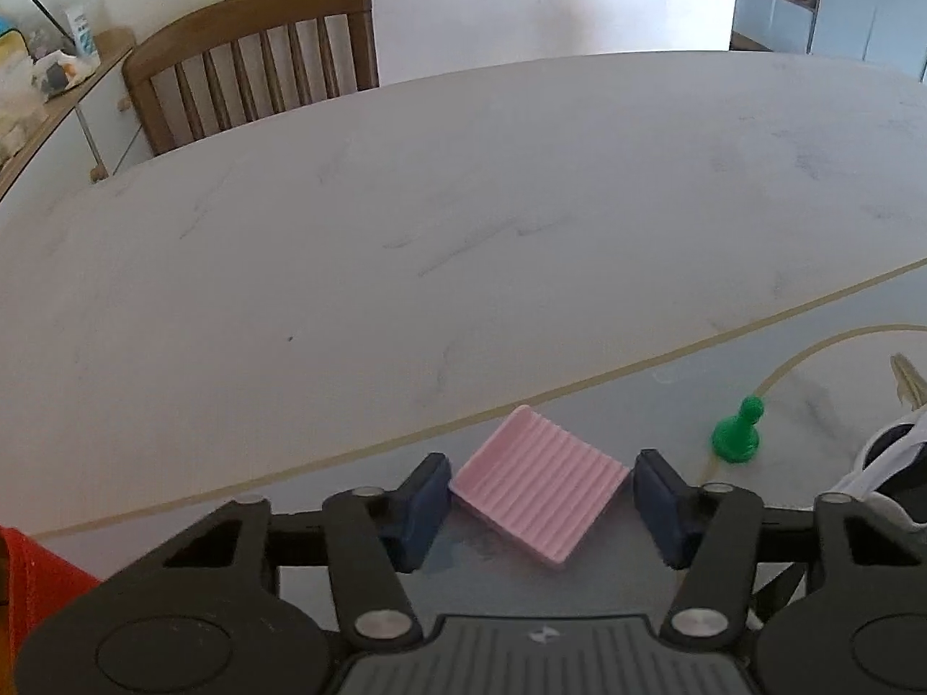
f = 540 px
1. Planning a pinch grasp on the pink ribbed dish: how wide is it? Roughly is fine.
~4 centimeters
2. Need depth of the pink ribbed dish from the camera. Roughly is fine.
~16 centimeters
